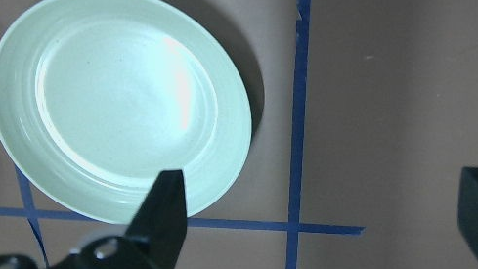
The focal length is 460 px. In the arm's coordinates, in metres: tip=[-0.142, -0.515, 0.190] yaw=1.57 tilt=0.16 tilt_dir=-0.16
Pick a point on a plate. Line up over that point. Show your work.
Plate: at (114, 91)
Going straight down, the gripper lands at: (315, 30)
Error right in the picture: about -0.155 m
Error up in the picture: about -0.045 m
Picture right, in the arm's axes = (cos(yaw), sin(yaw)) = (cos(1.57), sin(1.57)) = (0.001, 1.000)
Picture up, in the arm's axes = (-sin(yaw), cos(yaw)) = (-1.000, 0.001)
Move = error right * picture right + error up * picture up = -0.155 * (0.001, 1.000) + (-0.045) * (-1.000, 0.001) = (0.045, -0.155) m
Target = tip + move = (-0.142, -0.515) + (0.045, -0.155) = (-0.097, -0.670) m
Distance to move = sqrt(0.045^2 + (-0.155)^2) = 0.161 m
Lined up before the move (within 0.02 m)? 0.161 >= 0.02, so no
